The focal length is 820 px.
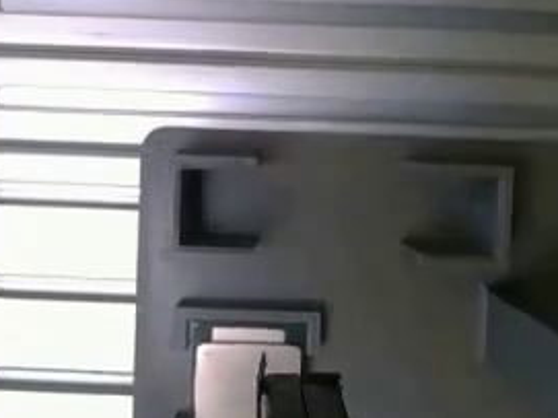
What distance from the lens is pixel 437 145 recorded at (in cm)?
33.7

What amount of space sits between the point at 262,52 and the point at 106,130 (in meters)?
0.073

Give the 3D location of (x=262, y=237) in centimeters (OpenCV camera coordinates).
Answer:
(-0.7, 1.2, 33.6)

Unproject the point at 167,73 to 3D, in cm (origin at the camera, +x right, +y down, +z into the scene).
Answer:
(-4.6, -5.6, 33.4)

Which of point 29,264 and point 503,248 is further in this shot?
point 29,264

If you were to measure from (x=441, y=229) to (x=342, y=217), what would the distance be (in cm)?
4.1

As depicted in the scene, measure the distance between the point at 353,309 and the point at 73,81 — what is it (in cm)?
15.0

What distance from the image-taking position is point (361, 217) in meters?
0.336

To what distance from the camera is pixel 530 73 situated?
1.117ft

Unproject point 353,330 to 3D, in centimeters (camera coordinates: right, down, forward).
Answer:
(3.0, 5.0, 34.1)

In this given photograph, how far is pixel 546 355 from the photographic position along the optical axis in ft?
0.894

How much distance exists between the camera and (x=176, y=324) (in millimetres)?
328

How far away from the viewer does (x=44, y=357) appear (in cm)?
34.5

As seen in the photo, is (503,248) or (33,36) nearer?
(503,248)

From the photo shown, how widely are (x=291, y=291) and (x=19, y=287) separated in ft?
0.378

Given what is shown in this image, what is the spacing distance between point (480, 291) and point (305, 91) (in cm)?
10.9

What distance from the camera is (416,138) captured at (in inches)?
13.27

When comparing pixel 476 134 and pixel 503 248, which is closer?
pixel 503 248

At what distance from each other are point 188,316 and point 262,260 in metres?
0.038

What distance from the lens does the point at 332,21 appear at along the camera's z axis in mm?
335

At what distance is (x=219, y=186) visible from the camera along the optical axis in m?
0.333
